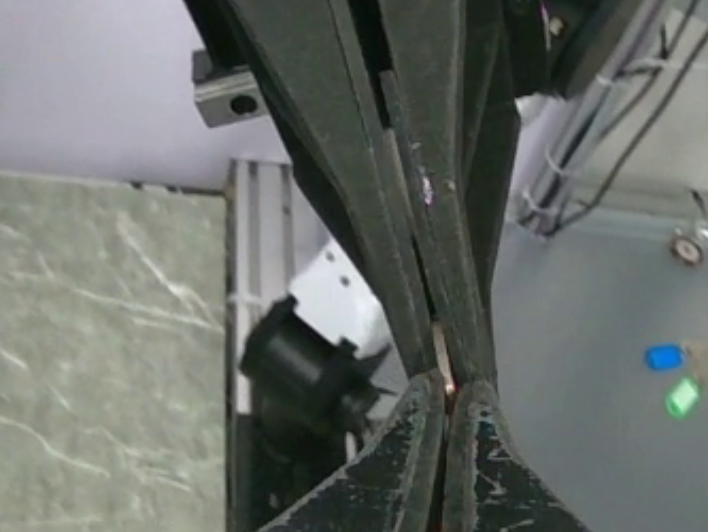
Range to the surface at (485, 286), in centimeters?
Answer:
16.3 cm
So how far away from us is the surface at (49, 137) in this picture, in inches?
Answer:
33.1 in
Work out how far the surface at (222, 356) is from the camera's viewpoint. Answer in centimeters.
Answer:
74.0 cm
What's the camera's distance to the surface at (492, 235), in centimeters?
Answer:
17.8 cm
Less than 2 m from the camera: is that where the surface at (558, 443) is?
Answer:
Yes
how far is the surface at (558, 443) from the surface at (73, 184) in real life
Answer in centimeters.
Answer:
46.6 cm
